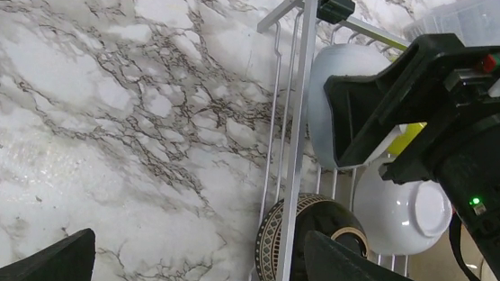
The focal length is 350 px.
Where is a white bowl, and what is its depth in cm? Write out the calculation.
Location: (405, 217)
Edge pixels: (355, 190), (440, 236)
Apparent size = sqrt((440 - 355)**2 + (236 - 190)**2) = 97 px
Actual size ~ 9.4 cm
Distance = focal length * actual size / apparent size = 350 * 9.4 / 97 = 33.9 cm
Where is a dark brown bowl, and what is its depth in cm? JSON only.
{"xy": [321, 214], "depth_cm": 30.7}
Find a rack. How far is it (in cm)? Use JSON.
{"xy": [333, 9], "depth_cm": 32.7}
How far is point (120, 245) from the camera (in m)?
0.33
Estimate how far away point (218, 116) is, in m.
0.37
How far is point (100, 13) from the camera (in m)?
0.32
